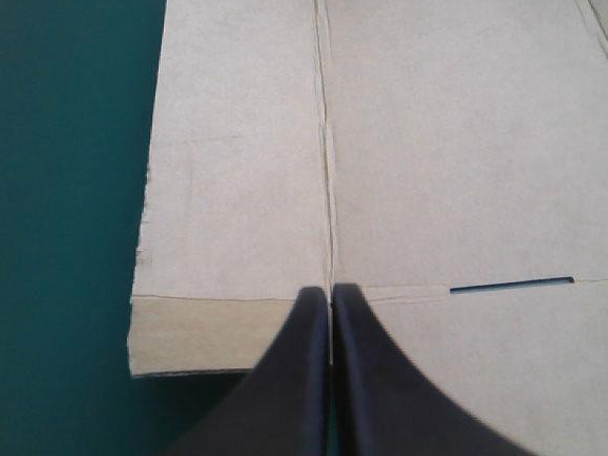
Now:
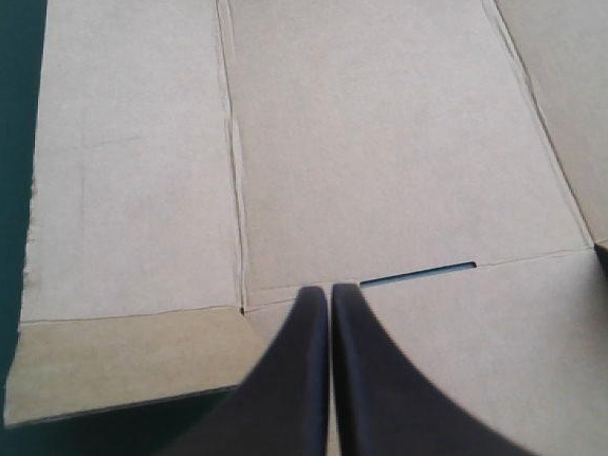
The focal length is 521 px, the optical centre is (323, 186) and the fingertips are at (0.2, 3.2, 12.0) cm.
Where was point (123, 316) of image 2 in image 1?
[222, 299]
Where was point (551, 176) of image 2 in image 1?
out of view
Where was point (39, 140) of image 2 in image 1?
[155, 133]
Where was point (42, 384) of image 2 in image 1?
[160, 346]
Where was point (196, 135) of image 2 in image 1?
[292, 137]
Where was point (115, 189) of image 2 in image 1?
[219, 182]
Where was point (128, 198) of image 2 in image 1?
[230, 191]
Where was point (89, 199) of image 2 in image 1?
[196, 189]
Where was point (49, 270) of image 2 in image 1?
[159, 250]
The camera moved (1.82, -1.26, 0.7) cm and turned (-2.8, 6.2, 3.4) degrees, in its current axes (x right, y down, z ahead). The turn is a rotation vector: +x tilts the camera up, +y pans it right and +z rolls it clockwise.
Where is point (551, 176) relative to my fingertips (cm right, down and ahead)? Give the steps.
In image 1: out of view, so can't triangulate
Depth by eye ≈ 27.1 cm
Right of the camera ≈ 11.7 cm
Down from the camera ≈ -0.5 cm
Offset = (right, down, depth) − fingertips = (11.7, -0.5, 27.1) − (0.2, 3.2, 12.0) = (11.5, -3.7, 15.1) cm
If I closed now, would that point be between the fingertips? no
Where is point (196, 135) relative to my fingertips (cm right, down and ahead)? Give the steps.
In image 1: (292, 137)
Lens distortion: small
With the camera's turn undone = (292, 137) rotated by (2.8, -6.2, -3.4) degrees = (231, 114)
Parallax in x = 231 − 196 = 35 px
Pixels from centre = 231 − 323 = -92 px
Depth = (focal length × move right − pixels from centre × move ahead) / parallax = (521 × 1.82 − (-92) × 0.7) / 35 = (948.22 − (-64.4)) / 35 = 1012.62 / 35 = 28.9 cm
Right of the camera = (x − centre x) × depth / focal length = (196 − 323) × 28.9 / 521 = -7.0 cm
Down from the camera = (y − centre y) × depth / focal length = (135 − 186) × 28.9 / 521 = -2.8 cm
Offset = (right, down, depth) − fingertips = (-7.0, -2.8, 28.9) − (0.2, 3.2, 12.0) = (-7.2, -6.0, 16.9) cm
If I closed now, would that point be between the fingertips? no
